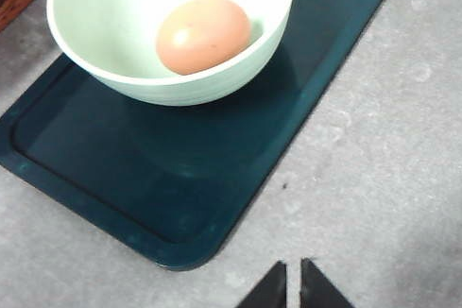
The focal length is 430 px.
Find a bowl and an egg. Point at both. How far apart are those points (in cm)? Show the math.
Bowl: pixel (219, 78), depth ~ 21.5 cm
Egg: pixel (204, 36), depth ~ 24.2 cm
Gap in the image plane ~ 3.2 cm
Depth gap = 24.2 - 21.5 = 2.7 cm
Straight-line distance = sqrt(gap in the image plane**2 + depth gap**2) = sqrt(3.2**2 + 2.7**2) = 4.2 cm
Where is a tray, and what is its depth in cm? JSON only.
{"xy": [172, 202], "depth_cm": 24.4}
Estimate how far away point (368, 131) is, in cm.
26.2
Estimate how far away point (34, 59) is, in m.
0.290
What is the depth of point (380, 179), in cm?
24.9
